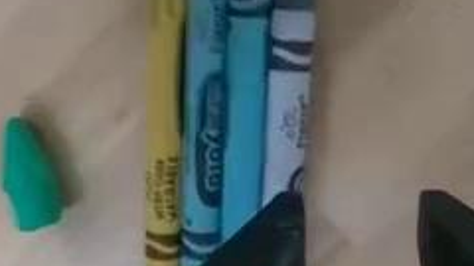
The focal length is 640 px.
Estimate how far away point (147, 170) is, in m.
0.13
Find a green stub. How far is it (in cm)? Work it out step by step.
Location: (32, 174)
Endpoints: (12, 117), (45, 226)
Size in the image = sqrt((45 - 12)^2 + (226 - 117)^2) = 114 px
Physical size ≈ 2.4 cm
Distance = focal length * physical size / size in the image = 640 * 2.4 / 114 = 13.5 cm
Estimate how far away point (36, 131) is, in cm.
13.5
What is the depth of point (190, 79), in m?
0.12
